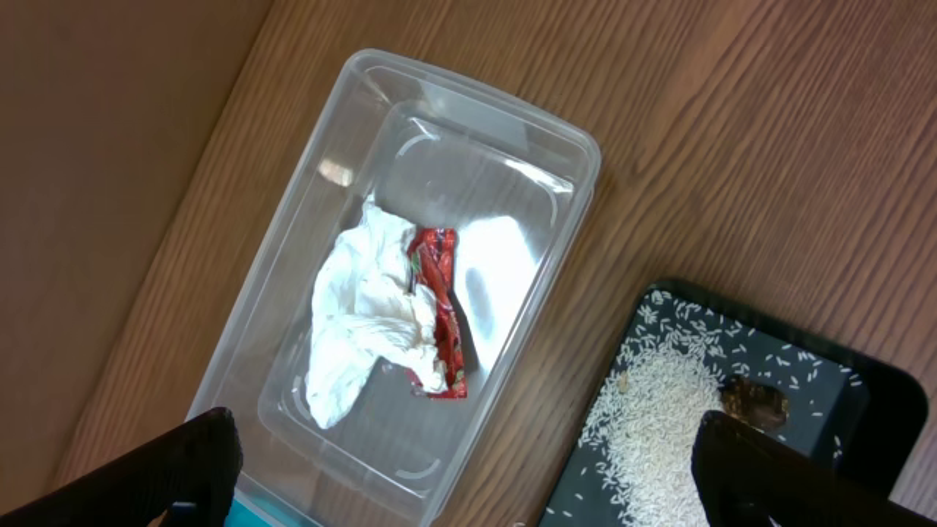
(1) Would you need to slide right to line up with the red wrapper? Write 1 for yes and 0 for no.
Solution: 0
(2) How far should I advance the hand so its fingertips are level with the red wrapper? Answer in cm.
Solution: 28.5 centimetres along the approach axis.
